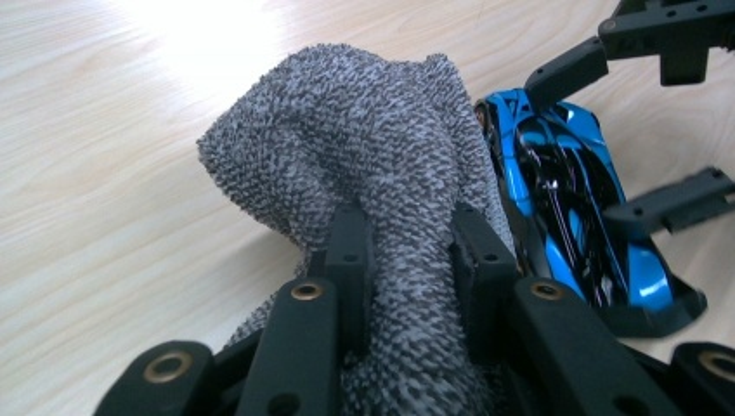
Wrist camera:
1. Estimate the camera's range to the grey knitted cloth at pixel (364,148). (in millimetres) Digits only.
85
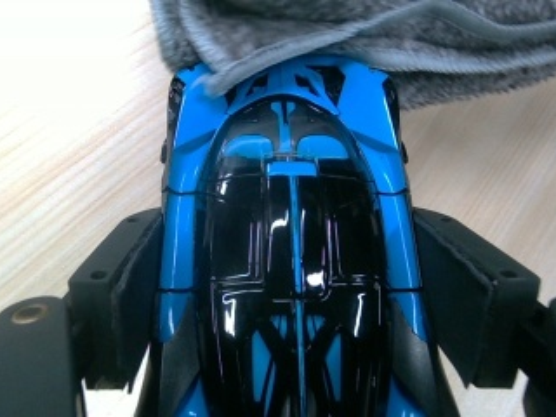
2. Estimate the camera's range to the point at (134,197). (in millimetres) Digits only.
174
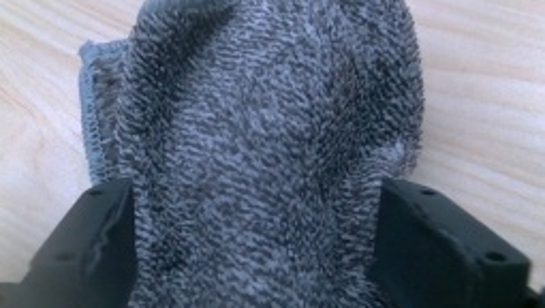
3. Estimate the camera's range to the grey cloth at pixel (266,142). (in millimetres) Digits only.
112
